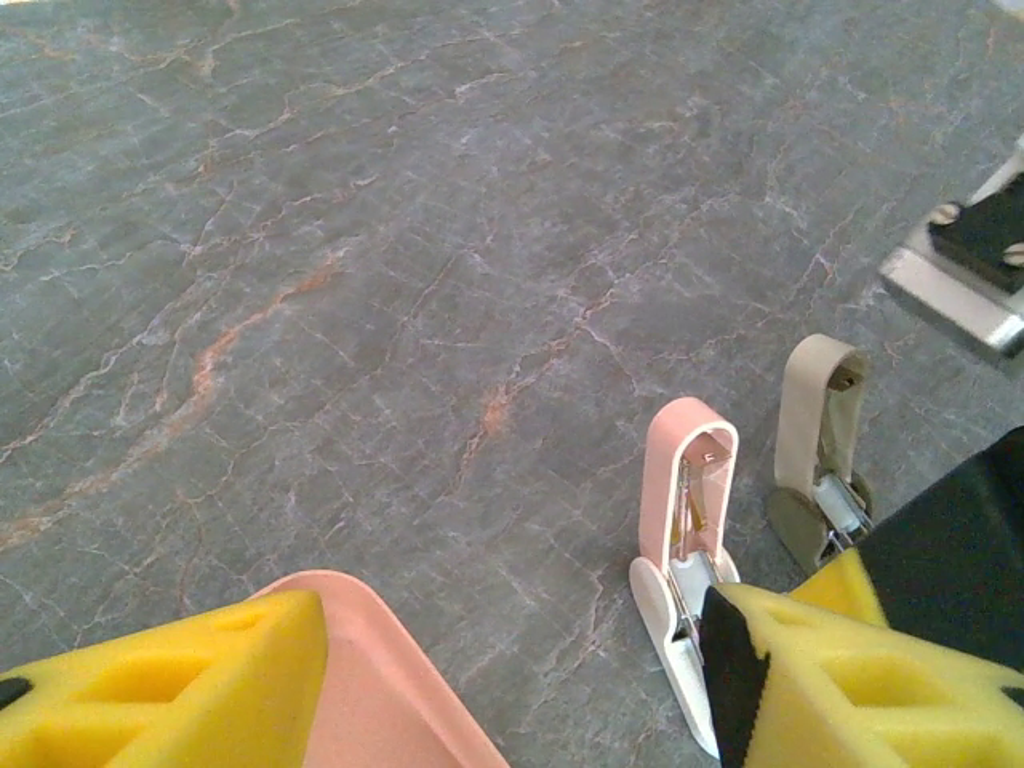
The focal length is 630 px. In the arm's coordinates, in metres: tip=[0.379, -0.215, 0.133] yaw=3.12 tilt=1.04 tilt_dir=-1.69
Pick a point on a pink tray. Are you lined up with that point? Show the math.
Pink tray: pixel (389, 711)
Where the gripper would land if lowered vertically: (466, 690)
Error right in the picture ~ -0.019 m
Error up in the picture ~ 0.000 m
Picture right, in the arm's axes = (cos(yaw), sin(yaw)) = (cos(3.12), sin(3.12)) = (-1.000, 0.022)
Picture up, in the arm's axes = (-sin(yaw), cos(yaw)) = (-0.022, -1.000)
Move = error right * picture right + error up * picture up = -0.019 * (-1.000, 0.022) + 0.000 * (-0.022, -1.000) = (0.019, 0.000) m
Target = tip + move = (0.379, -0.215) + (0.019, 0.000) = (0.398, -0.215) m
Distance to move = sqrt(0.019**2 + 0.000**2) = 0.019 m
Lined up (within 0.02 m)? 0.019 < 0.02, so yes
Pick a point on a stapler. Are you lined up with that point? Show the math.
Stapler: pixel (684, 559)
Where the gripper would land if lowered vertically: (466, 690)
Error right in the picture ~ 0.071 m
Error up in the picture ~ 0.043 m
Picture right, in the arm's axes = (cos(yaw), sin(yaw)) = (cos(3.12), sin(3.12)) = (-1.000, 0.022)
Picture up, in the arm's axes = (-sin(yaw), cos(yaw)) = (-0.022, -1.000)
Move = error right * picture right + error up * picture up = 0.071 * (-1.000, 0.022) + 0.043 * (-0.022, -1.000) = (-0.072, -0.041) m
Target = tip + move = (0.379, -0.215) + (-0.072, -0.041) = (0.307, -0.256) m
Distance to move = sqrt((-0.072)**2 + (-0.041)**2) = 0.083 m
Lined up (within 0.02 m)? 0.083 >= 0.02, so no
